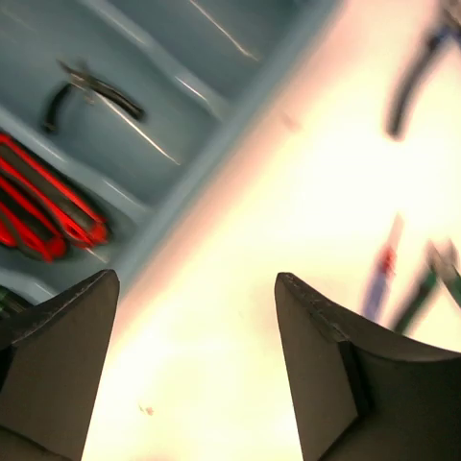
If this image had been mistakenly mirrored left-to-right, on which side of the black-handled pliers at (82, 79) would the blue-handled pliers at (457, 26) appear, left or right?
Answer: left
Swiping the blue-handled pliers at (457, 26) toward the gripper: left or right, from the camera's view?
Answer: left
Should a stitched panorama frame go on the right or left edge to reveal more space on the side of the gripper opposite the black-handled pliers at (82, 79)?
Answer: right
